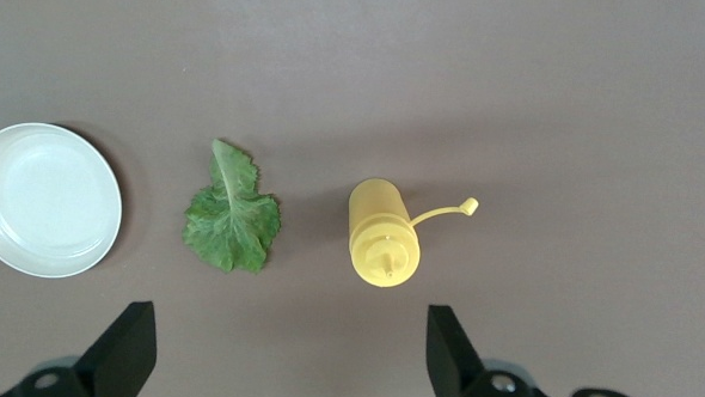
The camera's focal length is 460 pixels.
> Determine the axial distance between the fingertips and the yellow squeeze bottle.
24.0 cm
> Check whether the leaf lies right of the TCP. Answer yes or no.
No
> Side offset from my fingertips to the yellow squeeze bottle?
Right 6.4 cm
